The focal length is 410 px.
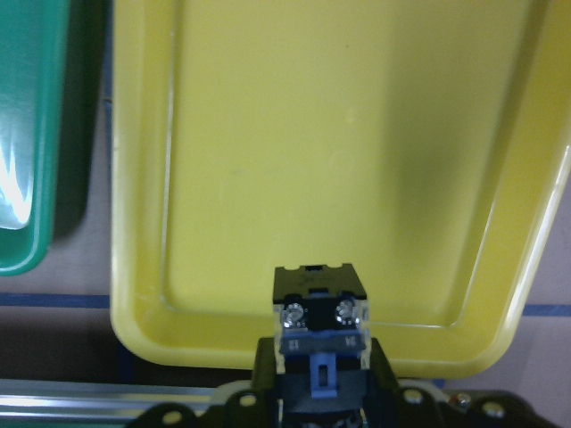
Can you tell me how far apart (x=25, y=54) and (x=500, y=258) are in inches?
12.40

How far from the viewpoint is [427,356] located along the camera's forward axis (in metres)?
0.290

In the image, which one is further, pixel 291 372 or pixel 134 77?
pixel 134 77

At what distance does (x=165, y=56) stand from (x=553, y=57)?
0.224 meters

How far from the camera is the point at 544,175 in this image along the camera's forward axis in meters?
0.251

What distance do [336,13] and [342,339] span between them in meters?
0.186

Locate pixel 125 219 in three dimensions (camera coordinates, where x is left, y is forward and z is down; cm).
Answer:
(9.3, 23.9, 0.3)

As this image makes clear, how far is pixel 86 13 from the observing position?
0.229 meters

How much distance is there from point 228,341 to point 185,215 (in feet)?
0.286

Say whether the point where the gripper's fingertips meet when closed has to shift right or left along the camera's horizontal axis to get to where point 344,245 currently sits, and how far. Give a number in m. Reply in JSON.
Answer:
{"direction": "right", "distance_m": 0.027}

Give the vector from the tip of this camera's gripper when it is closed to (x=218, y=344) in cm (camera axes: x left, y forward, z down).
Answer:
(5.7, 10.9, 2.7)

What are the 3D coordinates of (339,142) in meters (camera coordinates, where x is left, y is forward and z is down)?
(-0.033, 0.261, -0.045)

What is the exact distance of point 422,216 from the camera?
11.02 inches

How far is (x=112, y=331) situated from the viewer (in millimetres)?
288

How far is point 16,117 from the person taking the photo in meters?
0.239

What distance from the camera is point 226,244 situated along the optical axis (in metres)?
0.275

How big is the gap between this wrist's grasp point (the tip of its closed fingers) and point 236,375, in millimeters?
158

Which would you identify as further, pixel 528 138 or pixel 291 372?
pixel 528 138

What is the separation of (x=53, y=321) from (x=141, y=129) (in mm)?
153

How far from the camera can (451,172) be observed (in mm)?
272

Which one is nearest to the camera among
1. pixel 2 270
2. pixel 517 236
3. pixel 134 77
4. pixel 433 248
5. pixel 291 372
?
pixel 291 372

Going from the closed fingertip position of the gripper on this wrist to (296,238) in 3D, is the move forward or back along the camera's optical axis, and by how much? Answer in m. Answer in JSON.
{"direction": "forward", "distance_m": 0.117}

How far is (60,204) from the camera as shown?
0.260 m

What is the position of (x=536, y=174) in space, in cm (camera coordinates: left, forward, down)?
(-15.3, 25.4, -2.4)

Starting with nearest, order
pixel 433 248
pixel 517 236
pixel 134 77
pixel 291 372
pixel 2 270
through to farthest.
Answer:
1. pixel 291 372
2. pixel 134 77
3. pixel 2 270
4. pixel 517 236
5. pixel 433 248

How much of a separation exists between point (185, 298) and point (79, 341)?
81 millimetres

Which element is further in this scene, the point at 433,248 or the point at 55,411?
the point at 433,248
